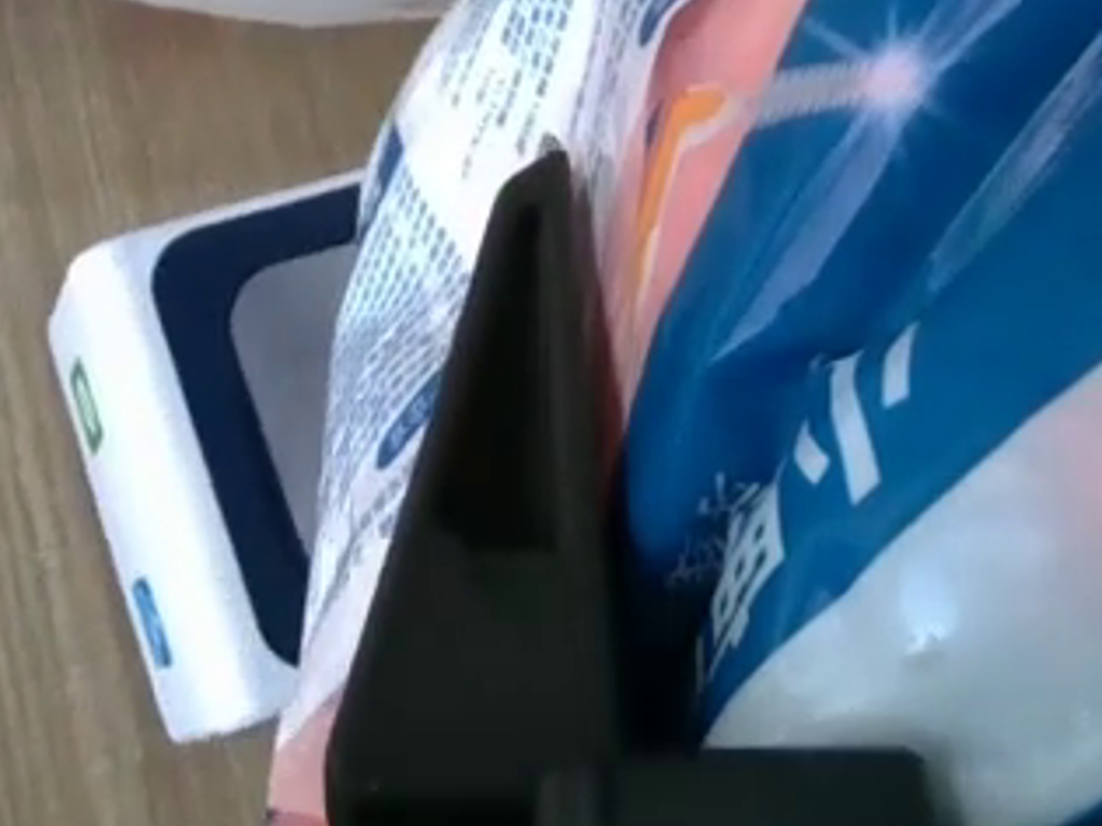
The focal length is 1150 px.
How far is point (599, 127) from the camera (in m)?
0.102
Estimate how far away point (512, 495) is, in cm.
8.0
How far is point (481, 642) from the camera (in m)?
0.070
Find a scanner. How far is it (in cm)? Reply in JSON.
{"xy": [187, 484], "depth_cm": 20.8}
